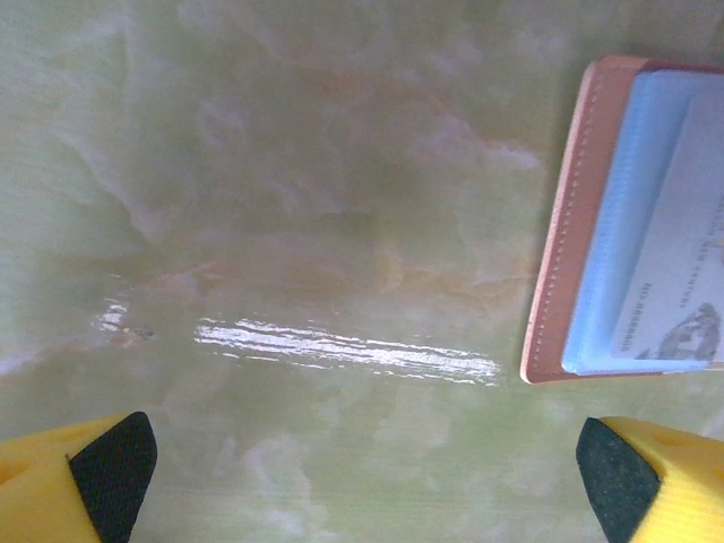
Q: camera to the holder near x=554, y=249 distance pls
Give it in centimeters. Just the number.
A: 14.2
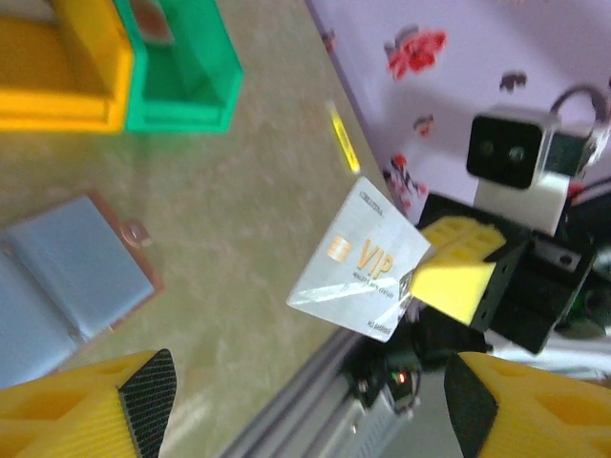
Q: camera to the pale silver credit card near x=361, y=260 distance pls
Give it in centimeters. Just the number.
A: 15.1
